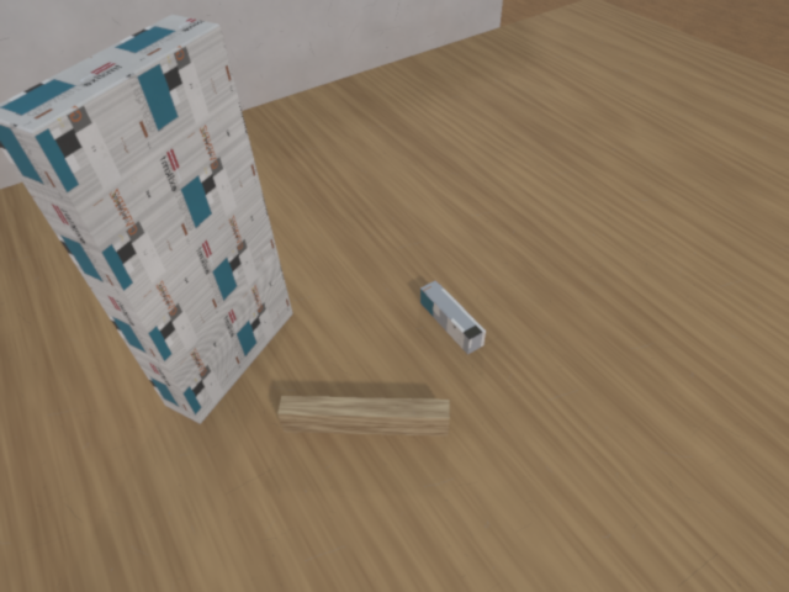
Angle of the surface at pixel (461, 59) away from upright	90 deg
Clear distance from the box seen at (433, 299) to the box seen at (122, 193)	9.4 cm
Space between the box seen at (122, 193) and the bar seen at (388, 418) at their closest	4.4 cm
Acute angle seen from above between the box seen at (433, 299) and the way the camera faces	31 deg
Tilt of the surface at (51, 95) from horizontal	0 deg
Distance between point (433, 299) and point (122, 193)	21.4 cm
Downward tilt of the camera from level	48 deg
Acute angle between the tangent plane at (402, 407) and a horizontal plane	0 deg
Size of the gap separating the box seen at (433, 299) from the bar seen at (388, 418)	5.1 cm
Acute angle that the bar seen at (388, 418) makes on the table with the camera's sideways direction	2 deg
